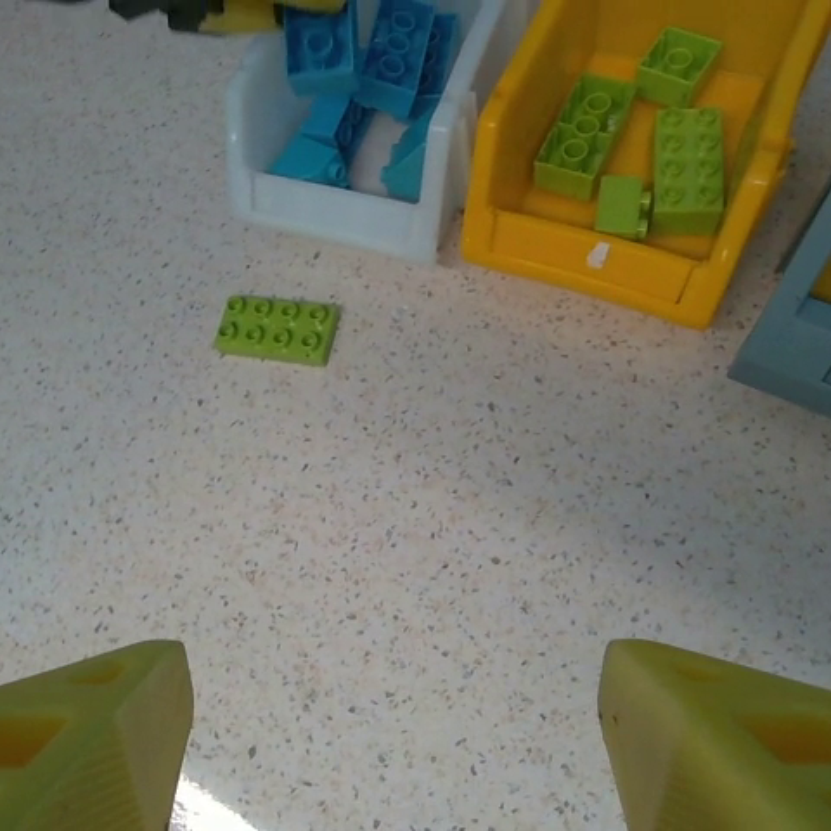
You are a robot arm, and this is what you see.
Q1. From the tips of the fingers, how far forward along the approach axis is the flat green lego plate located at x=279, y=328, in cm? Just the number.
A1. 27.7

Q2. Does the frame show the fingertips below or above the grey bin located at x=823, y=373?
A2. below

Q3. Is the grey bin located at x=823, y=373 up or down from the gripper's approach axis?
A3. down

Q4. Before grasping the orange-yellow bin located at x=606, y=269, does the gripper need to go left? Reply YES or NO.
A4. NO

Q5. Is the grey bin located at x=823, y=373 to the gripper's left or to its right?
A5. right

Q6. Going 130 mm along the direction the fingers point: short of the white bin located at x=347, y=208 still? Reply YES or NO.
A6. YES

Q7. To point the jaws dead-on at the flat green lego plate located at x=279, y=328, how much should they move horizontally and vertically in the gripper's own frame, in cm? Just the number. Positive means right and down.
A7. [-5.8, 4.2]

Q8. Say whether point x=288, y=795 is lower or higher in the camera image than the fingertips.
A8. lower

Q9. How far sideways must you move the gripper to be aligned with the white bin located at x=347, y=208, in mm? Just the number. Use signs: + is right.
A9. -21

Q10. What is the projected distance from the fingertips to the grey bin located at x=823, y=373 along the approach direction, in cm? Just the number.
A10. 17.1

